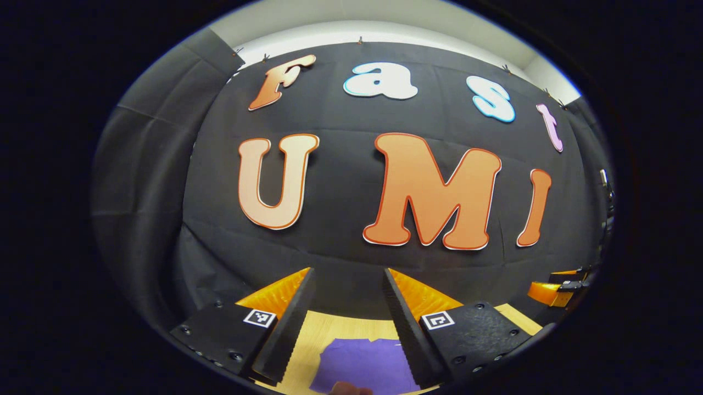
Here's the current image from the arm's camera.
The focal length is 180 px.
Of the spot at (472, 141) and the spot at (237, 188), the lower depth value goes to the spot at (472, 141).
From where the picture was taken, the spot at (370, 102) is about 17.3 inches away.
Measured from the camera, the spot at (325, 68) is 19.1 inches away.
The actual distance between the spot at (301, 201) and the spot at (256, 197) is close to 6.9 inches.
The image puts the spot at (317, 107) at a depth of 18.9 inches.
